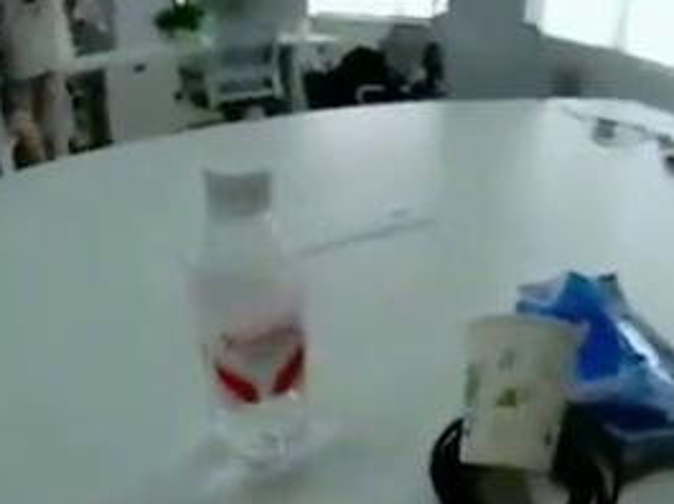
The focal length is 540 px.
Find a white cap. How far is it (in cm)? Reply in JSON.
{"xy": [240, 194], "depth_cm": 22.2}
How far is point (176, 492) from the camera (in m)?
0.29
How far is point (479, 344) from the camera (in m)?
0.30
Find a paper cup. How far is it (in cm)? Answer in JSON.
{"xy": [522, 355], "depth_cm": 28.2}
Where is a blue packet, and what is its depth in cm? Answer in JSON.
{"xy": [634, 385], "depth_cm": 32.3}
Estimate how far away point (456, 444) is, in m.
0.33
